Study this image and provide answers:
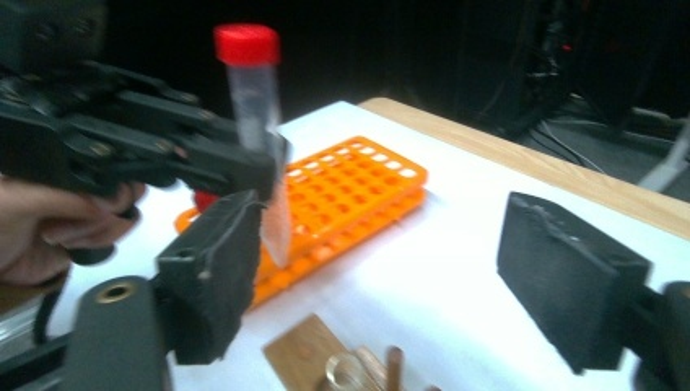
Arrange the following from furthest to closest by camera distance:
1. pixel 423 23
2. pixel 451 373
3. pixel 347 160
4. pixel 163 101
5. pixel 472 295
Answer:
pixel 423 23, pixel 347 160, pixel 472 295, pixel 451 373, pixel 163 101

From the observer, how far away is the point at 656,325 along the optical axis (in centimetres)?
6.1

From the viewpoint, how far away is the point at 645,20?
4.189ft

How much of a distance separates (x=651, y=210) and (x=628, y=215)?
1.13 inches

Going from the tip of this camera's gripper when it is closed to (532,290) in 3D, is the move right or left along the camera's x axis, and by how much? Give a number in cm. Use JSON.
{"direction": "right", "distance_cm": 3.6}

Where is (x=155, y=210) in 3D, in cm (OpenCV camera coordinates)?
(-23.6, 1.8, 44.1)

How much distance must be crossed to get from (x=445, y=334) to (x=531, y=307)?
212 millimetres

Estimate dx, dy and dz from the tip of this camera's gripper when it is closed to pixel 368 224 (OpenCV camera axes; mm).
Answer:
(16, 20, 244)

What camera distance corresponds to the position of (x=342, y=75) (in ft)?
4.91

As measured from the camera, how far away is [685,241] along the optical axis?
1.081 feet

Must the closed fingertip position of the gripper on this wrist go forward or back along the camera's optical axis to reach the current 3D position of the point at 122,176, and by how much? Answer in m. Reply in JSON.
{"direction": "forward", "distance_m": 0.027}

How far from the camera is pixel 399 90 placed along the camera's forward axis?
1.65m

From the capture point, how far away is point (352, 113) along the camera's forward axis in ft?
2.04

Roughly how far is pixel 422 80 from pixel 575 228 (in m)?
1.66

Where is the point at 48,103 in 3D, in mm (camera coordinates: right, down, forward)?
(-125, -39, 148)

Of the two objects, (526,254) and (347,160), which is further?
(347,160)

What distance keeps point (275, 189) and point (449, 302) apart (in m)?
0.21

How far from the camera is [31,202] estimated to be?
150 millimetres

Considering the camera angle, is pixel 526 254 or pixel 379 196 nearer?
pixel 526 254

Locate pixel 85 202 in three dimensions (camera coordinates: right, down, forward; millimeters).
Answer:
(-116, 3, 157)

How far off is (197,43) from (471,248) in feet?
3.08

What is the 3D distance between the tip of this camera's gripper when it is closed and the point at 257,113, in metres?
0.07

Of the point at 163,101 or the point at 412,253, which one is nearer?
the point at 163,101

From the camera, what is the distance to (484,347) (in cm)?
26.6

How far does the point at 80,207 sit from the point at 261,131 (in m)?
0.09

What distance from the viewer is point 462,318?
287 millimetres

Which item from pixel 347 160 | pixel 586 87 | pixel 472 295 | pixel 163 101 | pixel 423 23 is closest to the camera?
pixel 163 101
